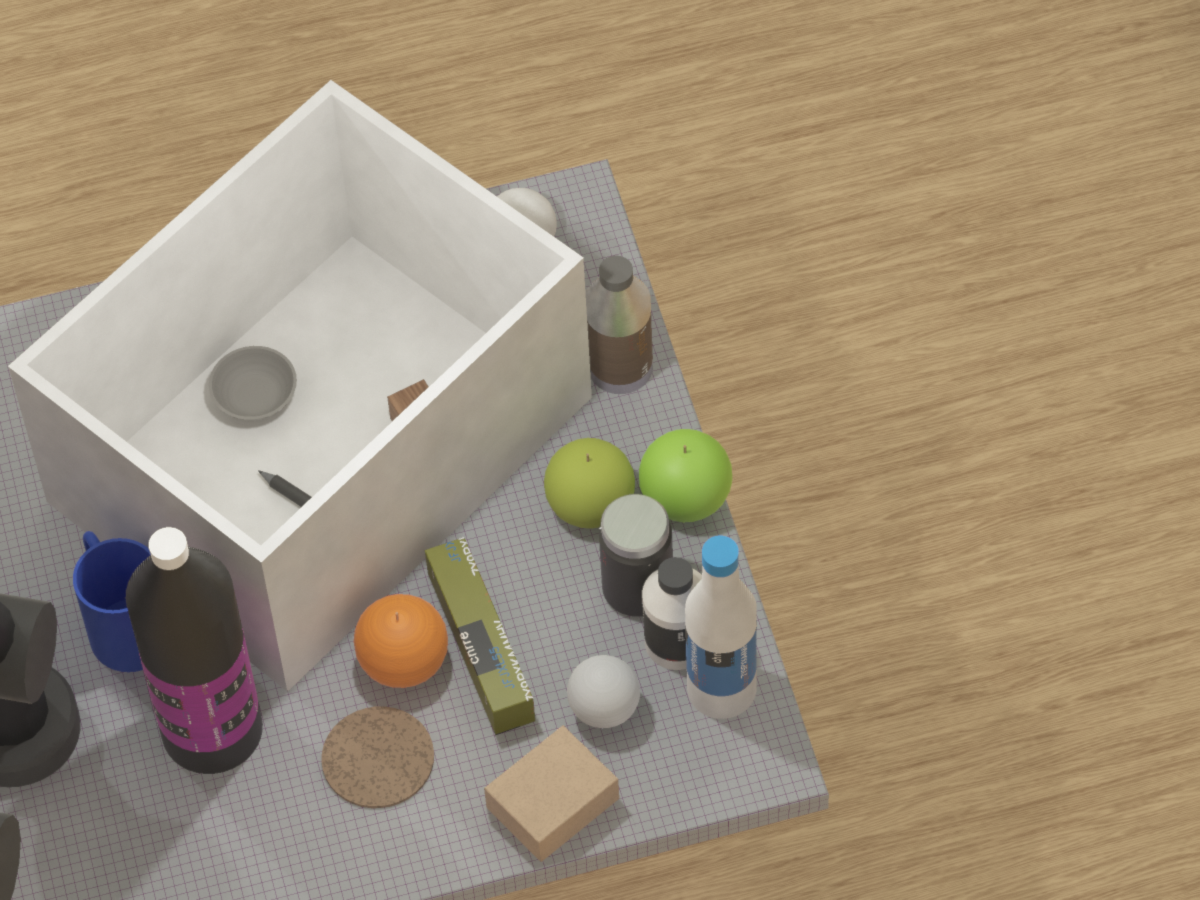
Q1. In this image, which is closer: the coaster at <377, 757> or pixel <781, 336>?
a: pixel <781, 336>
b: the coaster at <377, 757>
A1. b: the coaster at <377, 757>

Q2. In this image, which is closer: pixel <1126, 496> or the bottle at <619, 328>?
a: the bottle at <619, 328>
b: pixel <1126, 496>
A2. a: the bottle at <619, 328>

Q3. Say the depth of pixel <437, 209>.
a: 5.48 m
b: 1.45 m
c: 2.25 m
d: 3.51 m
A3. d: 3.51 m

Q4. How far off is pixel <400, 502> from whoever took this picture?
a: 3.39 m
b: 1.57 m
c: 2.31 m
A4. a: 3.39 m

